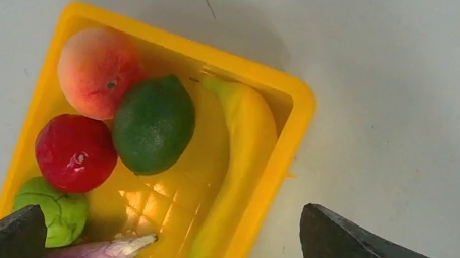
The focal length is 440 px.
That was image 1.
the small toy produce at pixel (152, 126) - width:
7.2 cm
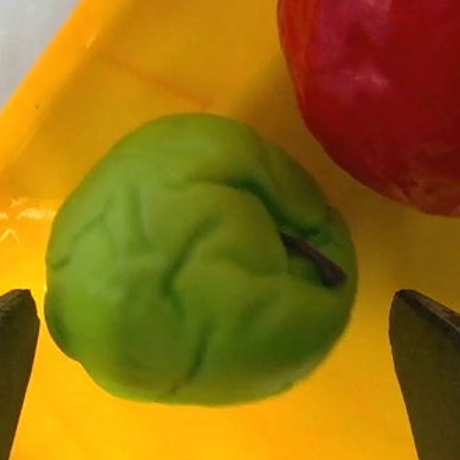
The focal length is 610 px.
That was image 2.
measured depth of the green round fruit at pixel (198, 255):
11.3 cm
